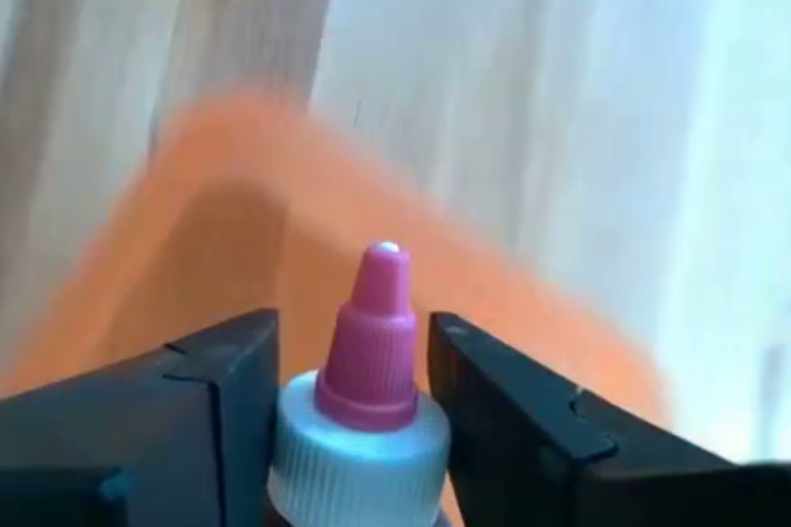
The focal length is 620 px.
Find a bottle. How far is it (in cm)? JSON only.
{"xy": [356, 518], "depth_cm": 7.9}
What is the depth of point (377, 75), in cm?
19.2
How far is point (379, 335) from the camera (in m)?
0.082
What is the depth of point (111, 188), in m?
0.177
